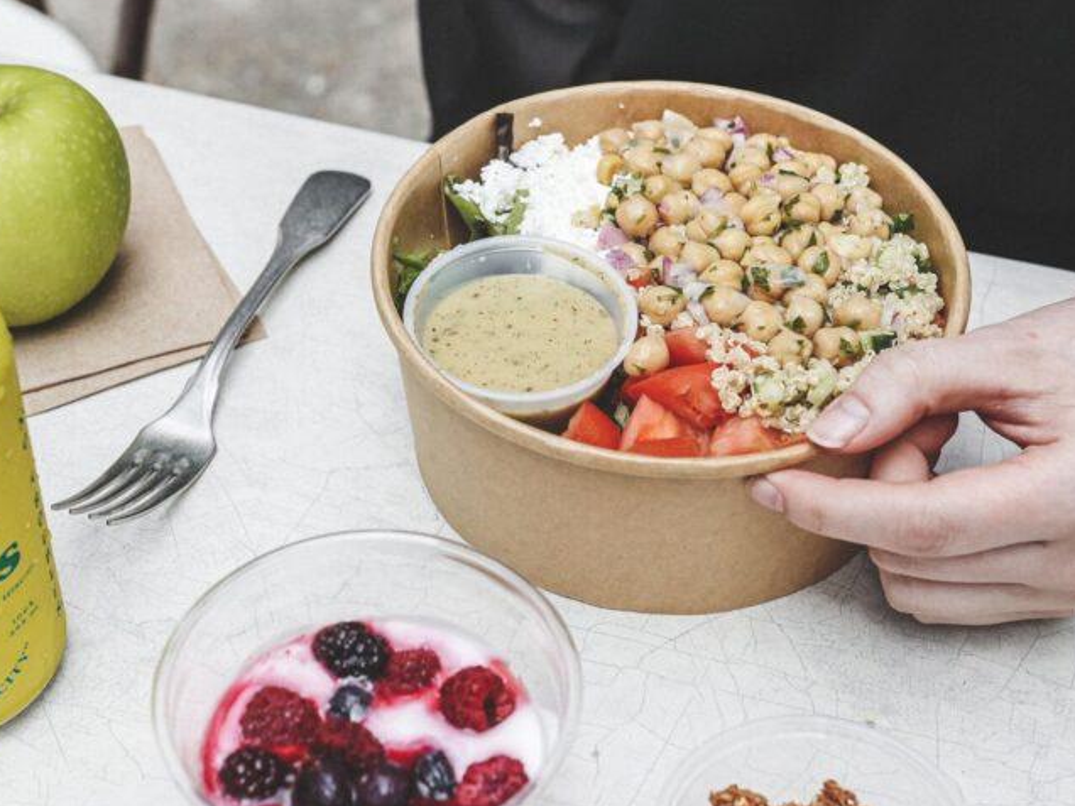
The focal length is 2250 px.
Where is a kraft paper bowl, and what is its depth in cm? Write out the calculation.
Location: (597, 487)
Edges: (607, 607), (649, 83)
Size in pixels = sqrt((649 - 607)^2 + (607 - 83)^2) = 526 px
Actual size: about 13.5 cm
Distance from the camera = focal length * actual size / size in pixels = 2250 * 13.5 / 526 = 57.7 cm
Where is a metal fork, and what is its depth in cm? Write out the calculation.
Location: (198, 399)
Edges: (109, 521), (349, 174)
Size in pixels = sqrt((349 - 109)^2 + (521 - 174)^2) = 422 px
Actual size: about 11.5 cm
Distance from the camera = focal length * actual size / size in pixels = 2250 * 11.5 / 422 = 61.3 cm
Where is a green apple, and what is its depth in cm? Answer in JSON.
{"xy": [5, 183], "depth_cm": 61.9}
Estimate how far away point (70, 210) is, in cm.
62.9
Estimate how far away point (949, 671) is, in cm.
57.7
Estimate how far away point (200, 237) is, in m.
0.683
